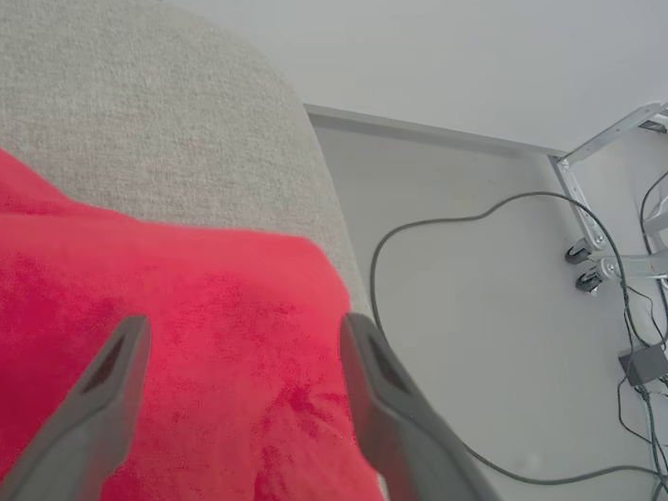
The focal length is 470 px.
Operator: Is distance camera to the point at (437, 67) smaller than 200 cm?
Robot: Yes
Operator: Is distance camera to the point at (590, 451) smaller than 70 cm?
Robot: No
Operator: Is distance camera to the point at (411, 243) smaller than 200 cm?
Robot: Yes
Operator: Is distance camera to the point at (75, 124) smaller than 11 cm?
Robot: No
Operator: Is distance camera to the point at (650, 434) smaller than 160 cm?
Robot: Yes
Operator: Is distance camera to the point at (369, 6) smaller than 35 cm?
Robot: No
